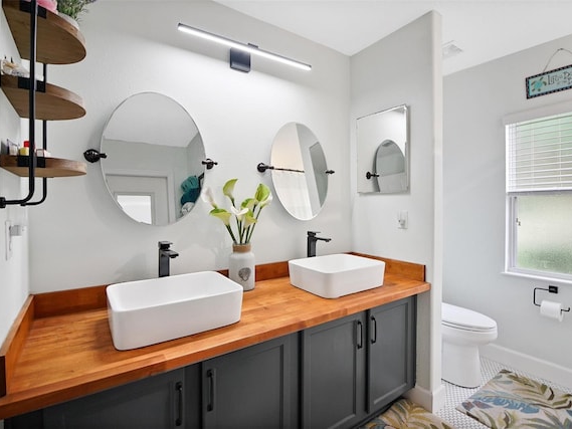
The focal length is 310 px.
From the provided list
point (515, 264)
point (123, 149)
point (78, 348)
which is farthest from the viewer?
point (515, 264)

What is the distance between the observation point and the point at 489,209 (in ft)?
8.65

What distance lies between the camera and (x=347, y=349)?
1616 millimetres

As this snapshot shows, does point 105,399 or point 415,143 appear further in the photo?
point 415,143

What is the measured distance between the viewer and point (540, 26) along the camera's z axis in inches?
82.2

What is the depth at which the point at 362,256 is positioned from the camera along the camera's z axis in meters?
2.40

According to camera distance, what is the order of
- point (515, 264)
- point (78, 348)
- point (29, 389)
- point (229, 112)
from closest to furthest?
point (29, 389) → point (78, 348) → point (229, 112) → point (515, 264)

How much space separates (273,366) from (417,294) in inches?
44.0

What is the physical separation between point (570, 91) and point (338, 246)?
2029mm

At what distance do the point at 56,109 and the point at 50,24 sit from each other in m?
0.27

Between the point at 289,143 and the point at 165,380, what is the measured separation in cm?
157

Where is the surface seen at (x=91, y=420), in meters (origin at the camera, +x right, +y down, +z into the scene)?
(-0.61, 0.65, 1.00)

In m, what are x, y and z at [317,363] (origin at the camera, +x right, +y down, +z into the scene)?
(0.15, 0.72, 1.50)

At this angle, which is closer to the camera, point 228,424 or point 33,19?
point 33,19

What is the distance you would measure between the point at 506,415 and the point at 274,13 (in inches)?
115

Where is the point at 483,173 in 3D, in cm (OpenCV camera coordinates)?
(174, -36, 267)

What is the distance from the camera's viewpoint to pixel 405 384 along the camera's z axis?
1952 millimetres

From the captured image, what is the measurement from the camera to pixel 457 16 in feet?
6.45

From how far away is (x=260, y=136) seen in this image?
6.67 ft

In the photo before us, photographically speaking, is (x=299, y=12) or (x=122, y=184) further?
(x=299, y=12)

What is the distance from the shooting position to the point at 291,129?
7.07 feet

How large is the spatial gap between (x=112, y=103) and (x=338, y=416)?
1956 mm

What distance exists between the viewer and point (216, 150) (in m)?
1.85
